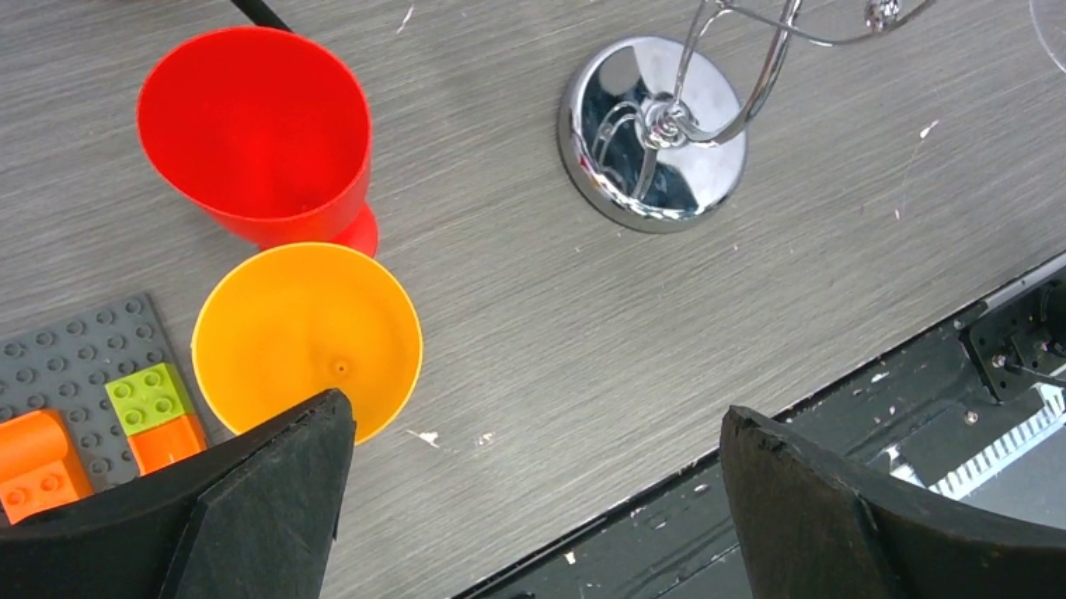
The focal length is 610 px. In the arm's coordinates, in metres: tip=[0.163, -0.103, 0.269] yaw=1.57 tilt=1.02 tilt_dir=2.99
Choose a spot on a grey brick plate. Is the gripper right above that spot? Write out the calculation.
Grey brick plate: at (55, 365)
Going straight down, the gripper lands at: (454, 417)
Offset right in the picture ~ -0.230 m
Offset up in the picture ~ 0.030 m
Picture right, in the arm's axes = (cos(yaw), sin(yaw)) = (cos(1.57), sin(1.57)) = (0.001, 1.000)
Picture up, in the arm's axes = (-sin(yaw), cos(yaw)) = (-1.000, 0.001)
Move = offset right * picture right + offset up * picture up = -0.230 * (0.001, 1.000) + 0.030 * (-1.000, 0.001) = (-0.030, -0.230) m
New position = tip + move = (0.163, -0.103) + (-0.030, -0.230) = (0.133, -0.333) m
Distance to move = sqrt((-0.030)**2 + (-0.230)**2) = 0.232 m
Lined up (within 0.02 m)? 0.232 >= 0.02, so no
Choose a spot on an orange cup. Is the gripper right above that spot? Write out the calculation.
Orange cup: at (307, 338)
Going straight down, the gripper lands at: (454, 417)
Offset right in the picture ~ -0.082 m
Offset up in the picture ~ 0.040 m
Picture right, in the arm's axes = (cos(yaw), sin(yaw)) = (cos(1.57), sin(1.57)) = (0.001, 1.000)
Picture up, in the arm's axes = (-sin(yaw), cos(yaw)) = (-1.000, 0.001)
Move = offset right * picture right + offset up * picture up = -0.082 * (0.001, 1.000) + 0.040 * (-1.000, 0.001) = (-0.040, -0.082) m
New position = tip + move = (0.163, -0.103) + (-0.040, -0.082) = (0.123, -0.185) m
Distance to move = sqrt((-0.040)**2 + (-0.082)**2) = 0.091 m
Lined up (within 0.02 m)? 0.091 >= 0.02, so no
